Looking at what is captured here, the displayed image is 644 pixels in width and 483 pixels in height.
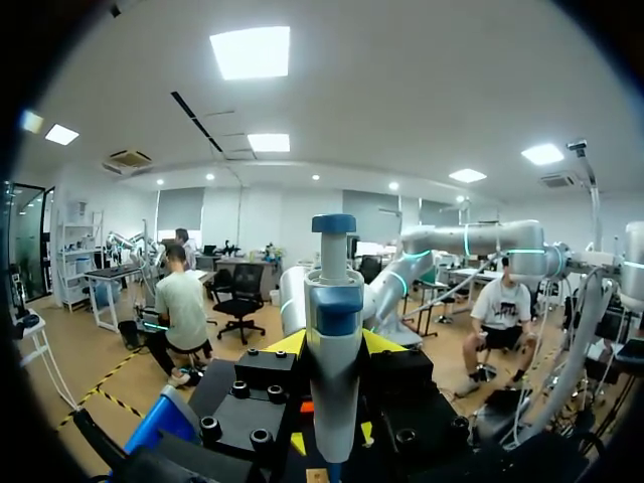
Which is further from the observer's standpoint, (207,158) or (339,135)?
(207,158)

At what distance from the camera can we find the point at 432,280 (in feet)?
8.116

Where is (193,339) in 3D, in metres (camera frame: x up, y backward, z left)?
(-0.666, -1.274, 1.045)

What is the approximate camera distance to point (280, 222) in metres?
5.176

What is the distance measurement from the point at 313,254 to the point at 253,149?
306.8 cm

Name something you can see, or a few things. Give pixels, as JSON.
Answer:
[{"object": "pipette", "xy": [334, 303]}]

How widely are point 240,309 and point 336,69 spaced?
2623 millimetres

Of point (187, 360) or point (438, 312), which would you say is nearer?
point (187, 360)

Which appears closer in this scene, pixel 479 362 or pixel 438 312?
pixel 479 362

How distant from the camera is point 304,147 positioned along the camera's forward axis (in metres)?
3.077

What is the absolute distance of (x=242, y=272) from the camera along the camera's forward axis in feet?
9.326

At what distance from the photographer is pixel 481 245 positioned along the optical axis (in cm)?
53.4

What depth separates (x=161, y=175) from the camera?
3.218 metres

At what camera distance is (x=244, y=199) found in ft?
16.388

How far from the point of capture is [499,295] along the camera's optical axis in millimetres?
1367

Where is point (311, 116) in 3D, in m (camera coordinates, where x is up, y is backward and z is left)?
(1.583, -2.129, 0.237)

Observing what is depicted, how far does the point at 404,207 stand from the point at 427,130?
378.9 cm

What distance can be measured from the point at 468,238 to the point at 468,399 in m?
1.564
